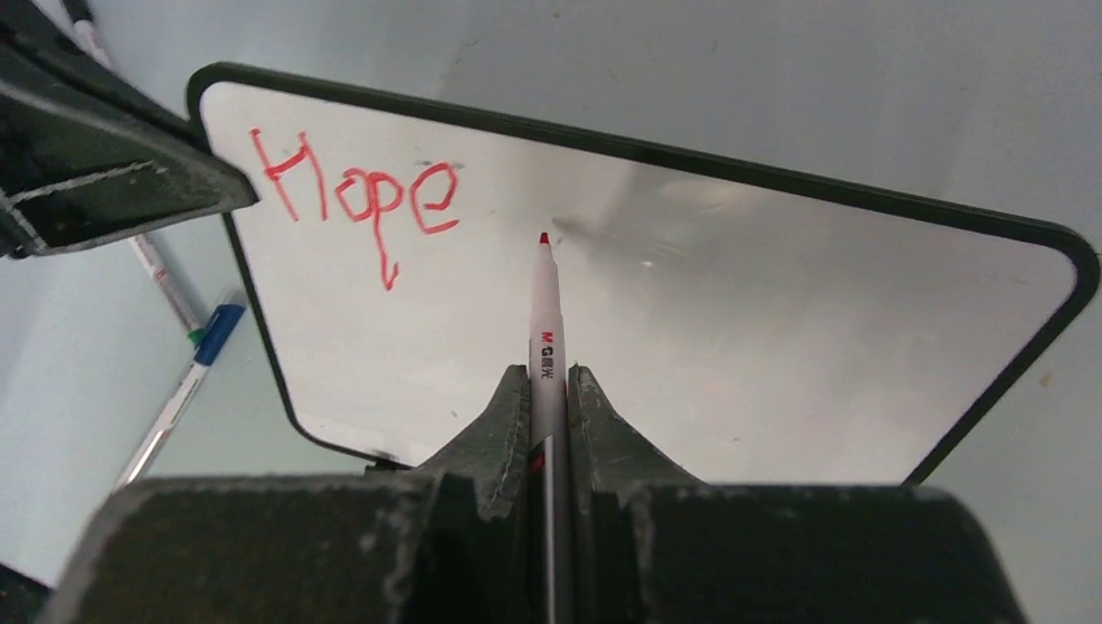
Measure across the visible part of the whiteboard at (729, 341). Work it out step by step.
True span ~ 30.0 cm
Opposite edges: (237, 248), (1001, 393)
Span in the image = sqrt((1001 - 237)**2 + (393 - 248)**2) = 778 px
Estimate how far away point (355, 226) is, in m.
0.218
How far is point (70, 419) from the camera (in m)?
0.358
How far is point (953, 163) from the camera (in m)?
0.332
